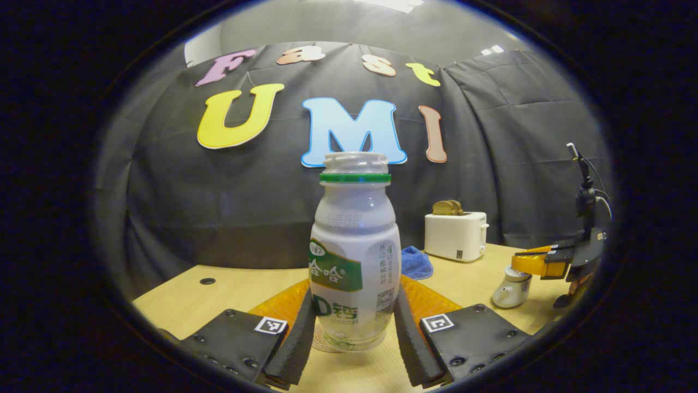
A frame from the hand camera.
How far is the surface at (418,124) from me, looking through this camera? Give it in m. 0.62
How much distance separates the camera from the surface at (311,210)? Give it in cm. 51
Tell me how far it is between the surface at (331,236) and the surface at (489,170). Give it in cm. 101
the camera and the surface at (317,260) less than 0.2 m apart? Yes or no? yes
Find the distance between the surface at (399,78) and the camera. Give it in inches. 25
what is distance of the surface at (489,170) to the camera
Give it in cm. 70
